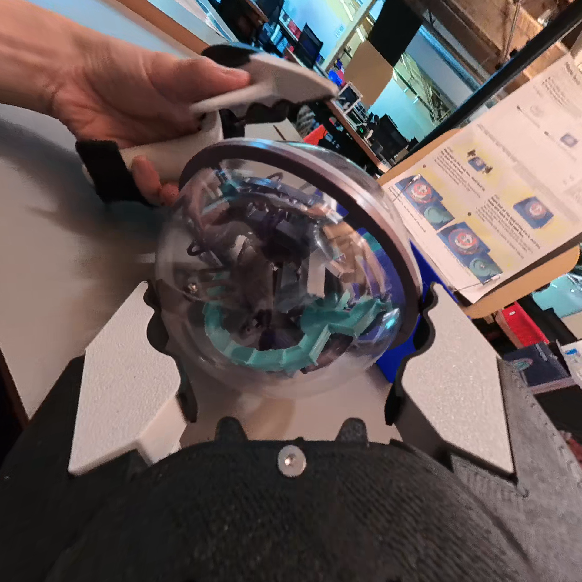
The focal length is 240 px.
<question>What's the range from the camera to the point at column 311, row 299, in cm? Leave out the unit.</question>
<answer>10.9</answer>
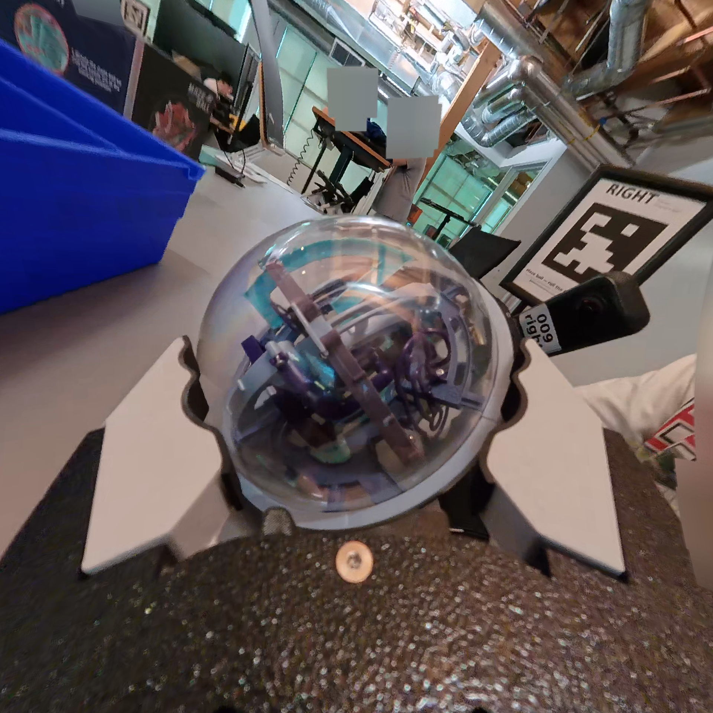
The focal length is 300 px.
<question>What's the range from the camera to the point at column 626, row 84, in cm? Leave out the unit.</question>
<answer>281.0</answer>
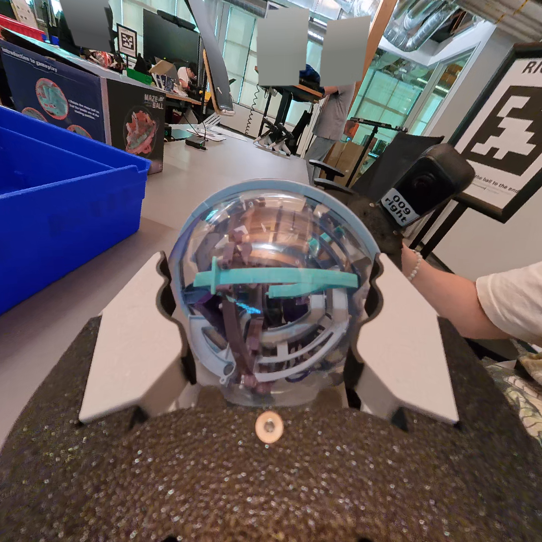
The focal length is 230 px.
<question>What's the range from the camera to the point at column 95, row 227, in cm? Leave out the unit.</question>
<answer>25.0</answer>
